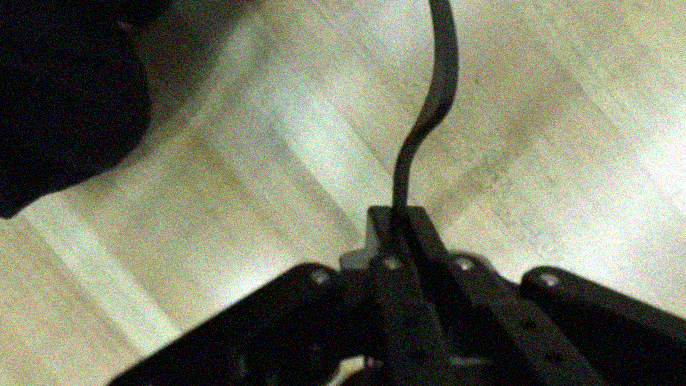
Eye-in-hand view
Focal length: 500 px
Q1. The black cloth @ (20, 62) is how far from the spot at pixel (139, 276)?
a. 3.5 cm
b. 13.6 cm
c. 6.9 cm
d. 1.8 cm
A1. b. 13.6 cm

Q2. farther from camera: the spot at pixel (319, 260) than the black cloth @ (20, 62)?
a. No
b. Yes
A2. b. Yes

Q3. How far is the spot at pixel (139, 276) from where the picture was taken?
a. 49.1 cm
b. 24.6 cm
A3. b. 24.6 cm

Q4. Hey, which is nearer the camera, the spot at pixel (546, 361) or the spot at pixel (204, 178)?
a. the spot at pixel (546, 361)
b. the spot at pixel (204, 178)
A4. a. the spot at pixel (546, 361)

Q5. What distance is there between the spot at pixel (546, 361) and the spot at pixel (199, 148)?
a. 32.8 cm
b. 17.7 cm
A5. b. 17.7 cm

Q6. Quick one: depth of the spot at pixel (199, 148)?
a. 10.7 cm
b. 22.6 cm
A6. b. 22.6 cm

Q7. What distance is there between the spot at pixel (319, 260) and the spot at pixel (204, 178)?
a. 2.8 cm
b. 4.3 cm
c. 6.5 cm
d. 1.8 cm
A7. c. 6.5 cm

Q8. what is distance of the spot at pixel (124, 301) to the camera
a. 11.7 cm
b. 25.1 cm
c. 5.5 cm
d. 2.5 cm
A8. b. 25.1 cm

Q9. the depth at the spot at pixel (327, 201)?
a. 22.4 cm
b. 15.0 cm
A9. a. 22.4 cm

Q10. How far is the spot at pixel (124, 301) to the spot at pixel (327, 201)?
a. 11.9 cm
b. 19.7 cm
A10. a. 11.9 cm

